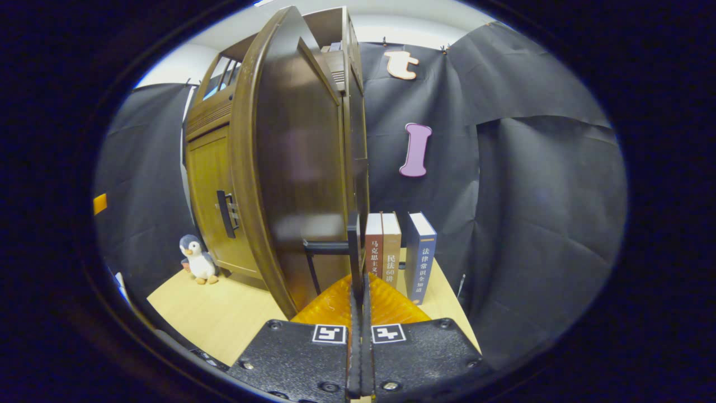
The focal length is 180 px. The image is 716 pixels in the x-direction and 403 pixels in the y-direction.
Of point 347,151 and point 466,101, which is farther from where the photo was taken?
point 466,101

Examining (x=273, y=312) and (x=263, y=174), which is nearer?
(x=263, y=174)

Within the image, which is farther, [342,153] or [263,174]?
[342,153]

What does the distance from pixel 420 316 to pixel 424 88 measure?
1.09m

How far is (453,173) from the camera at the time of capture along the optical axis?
86.2 centimetres

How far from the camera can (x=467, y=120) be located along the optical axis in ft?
2.39

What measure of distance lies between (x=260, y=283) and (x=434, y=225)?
92.7 centimetres

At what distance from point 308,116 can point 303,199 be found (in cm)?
9.8

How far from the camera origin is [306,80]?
0.14 meters

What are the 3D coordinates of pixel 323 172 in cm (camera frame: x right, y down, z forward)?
(-4.4, -4.7, 21.3)

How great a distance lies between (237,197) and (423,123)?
3.114 ft

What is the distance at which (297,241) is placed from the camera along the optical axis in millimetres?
132

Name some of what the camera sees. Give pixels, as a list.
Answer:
- toy penguin (196,258)

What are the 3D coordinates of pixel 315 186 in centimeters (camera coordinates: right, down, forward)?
(-4.6, -2.3, 18.6)

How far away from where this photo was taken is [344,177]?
1.058ft

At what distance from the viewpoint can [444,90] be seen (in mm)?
734

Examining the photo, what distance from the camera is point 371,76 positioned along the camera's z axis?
2.366ft

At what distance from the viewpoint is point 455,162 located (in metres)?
0.84
